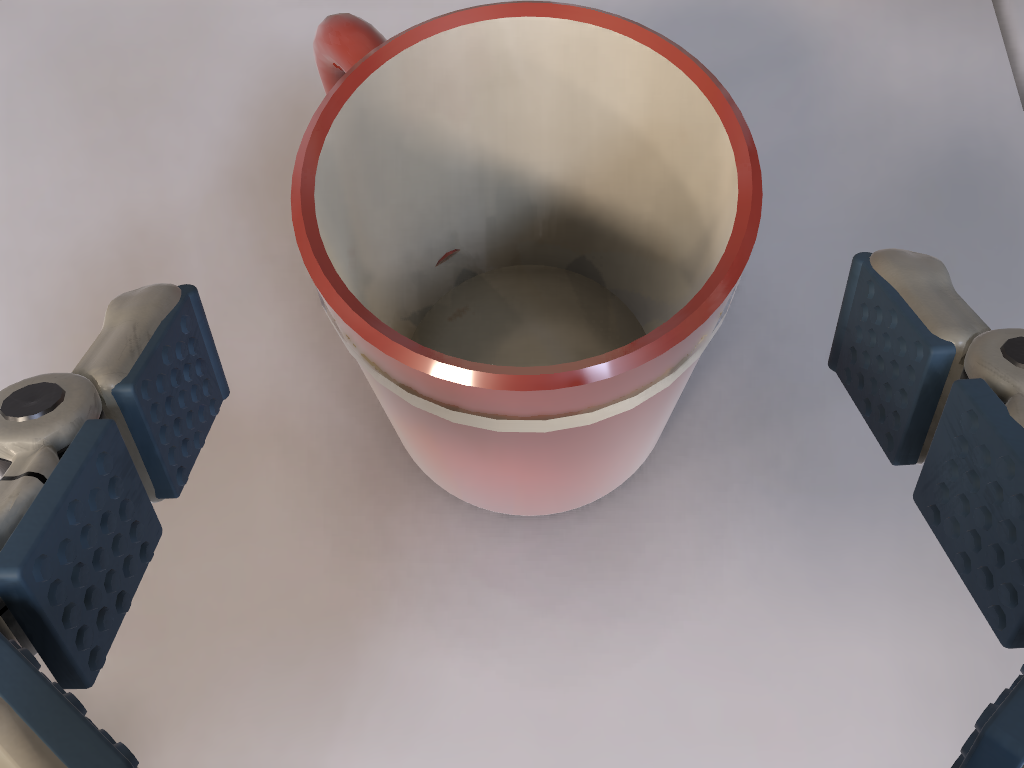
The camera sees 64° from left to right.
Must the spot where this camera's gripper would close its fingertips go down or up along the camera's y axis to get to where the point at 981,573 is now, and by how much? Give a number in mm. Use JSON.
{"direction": "down", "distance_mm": 34}

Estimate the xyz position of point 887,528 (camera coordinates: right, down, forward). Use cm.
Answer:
(9.5, 3.6, 20.6)

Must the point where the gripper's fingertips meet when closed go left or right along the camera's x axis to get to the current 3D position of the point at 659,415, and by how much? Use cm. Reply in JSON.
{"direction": "right", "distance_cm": 2.8}

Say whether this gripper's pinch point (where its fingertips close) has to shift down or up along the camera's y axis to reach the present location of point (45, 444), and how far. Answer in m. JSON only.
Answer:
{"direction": "down", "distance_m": 0.018}

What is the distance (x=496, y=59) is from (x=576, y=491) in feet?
0.31

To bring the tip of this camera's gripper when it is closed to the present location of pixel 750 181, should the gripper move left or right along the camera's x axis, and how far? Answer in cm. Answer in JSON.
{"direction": "right", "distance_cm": 3.7}

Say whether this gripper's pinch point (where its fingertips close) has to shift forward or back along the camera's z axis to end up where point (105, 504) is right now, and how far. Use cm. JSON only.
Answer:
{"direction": "back", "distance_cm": 3.7}

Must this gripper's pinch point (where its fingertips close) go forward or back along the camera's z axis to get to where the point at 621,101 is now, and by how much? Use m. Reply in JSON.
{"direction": "forward", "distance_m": 0.025}

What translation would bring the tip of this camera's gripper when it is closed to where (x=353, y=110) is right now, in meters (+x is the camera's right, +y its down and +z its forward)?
(-0.031, -0.040, 0.010)

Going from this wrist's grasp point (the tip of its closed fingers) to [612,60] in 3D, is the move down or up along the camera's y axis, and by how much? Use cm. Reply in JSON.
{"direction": "up", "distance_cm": 5.2}

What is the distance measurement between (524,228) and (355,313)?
96mm

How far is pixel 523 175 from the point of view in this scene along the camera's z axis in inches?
7.69

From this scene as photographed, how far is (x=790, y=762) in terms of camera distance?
18.6 cm

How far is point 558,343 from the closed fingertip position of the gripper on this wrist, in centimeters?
8.3

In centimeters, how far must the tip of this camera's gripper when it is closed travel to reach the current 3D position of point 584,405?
1.8

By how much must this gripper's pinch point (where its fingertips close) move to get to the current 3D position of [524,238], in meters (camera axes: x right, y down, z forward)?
(0.001, -0.029, 0.080)

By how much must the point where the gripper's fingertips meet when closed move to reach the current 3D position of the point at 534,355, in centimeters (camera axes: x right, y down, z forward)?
(0.4, 0.3, 8.1)

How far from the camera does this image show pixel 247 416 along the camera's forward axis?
0.729 ft

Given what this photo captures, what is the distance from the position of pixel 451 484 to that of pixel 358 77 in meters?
0.09

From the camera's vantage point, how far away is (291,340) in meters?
0.23
